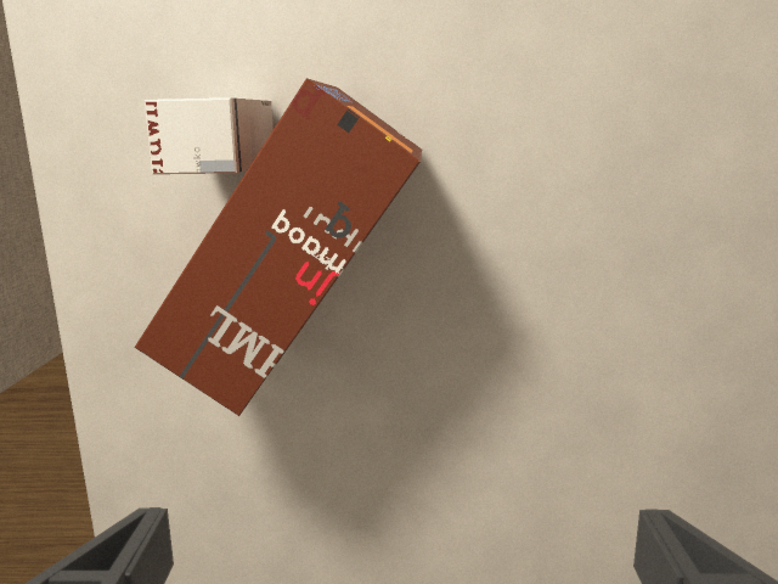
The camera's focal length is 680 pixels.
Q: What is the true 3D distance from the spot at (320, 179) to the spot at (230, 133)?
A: 49 millimeters.
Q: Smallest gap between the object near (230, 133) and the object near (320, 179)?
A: 6 millimeters.
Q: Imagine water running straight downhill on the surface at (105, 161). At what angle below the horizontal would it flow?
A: 0°.
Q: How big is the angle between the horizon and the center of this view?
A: 75°.
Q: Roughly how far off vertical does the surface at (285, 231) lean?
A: 90°.
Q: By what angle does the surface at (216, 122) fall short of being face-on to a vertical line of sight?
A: 0°.
